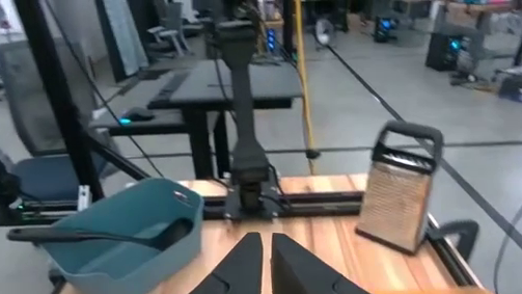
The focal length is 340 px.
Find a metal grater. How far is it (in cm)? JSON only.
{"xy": [392, 216], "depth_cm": 65.2}
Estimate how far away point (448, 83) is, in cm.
436.3
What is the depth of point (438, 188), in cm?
236.6
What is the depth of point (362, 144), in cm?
305.9
